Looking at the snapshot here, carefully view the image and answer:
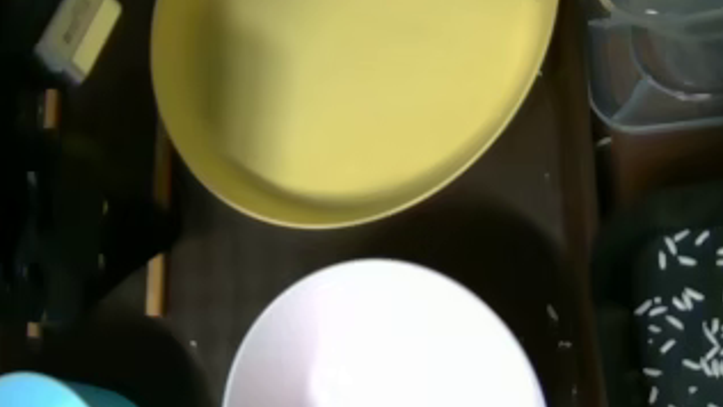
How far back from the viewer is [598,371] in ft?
0.856

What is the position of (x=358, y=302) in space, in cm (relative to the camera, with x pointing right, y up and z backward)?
(-0.1, -3.8, -28.2)

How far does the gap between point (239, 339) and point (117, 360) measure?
0.070 meters

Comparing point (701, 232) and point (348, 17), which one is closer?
point (701, 232)

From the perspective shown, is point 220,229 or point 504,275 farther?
point 220,229

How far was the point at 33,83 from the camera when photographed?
26.2 cm

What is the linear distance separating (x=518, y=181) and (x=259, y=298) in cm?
12.3

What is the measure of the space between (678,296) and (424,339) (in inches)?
3.63

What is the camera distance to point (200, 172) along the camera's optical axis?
0.326 metres

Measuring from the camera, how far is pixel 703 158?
0.259 metres

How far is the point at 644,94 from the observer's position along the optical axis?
269 millimetres

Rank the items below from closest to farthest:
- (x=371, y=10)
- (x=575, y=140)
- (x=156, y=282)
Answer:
(x=575, y=140)
(x=371, y=10)
(x=156, y=282)

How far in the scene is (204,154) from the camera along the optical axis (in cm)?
33.4

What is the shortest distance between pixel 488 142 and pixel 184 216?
0.153 metres

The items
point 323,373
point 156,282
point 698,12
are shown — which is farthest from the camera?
point 156,282

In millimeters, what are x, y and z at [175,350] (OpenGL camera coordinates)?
(-87, -69, -341)

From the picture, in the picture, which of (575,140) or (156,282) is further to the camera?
(156,282)

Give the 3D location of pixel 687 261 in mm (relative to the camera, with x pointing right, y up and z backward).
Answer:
(112, -20, -256)

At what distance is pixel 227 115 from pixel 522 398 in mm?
180

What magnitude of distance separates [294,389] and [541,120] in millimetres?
143

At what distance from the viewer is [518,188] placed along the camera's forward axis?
285 millimetres

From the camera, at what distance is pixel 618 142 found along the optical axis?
271 mm

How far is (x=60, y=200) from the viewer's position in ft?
0.808
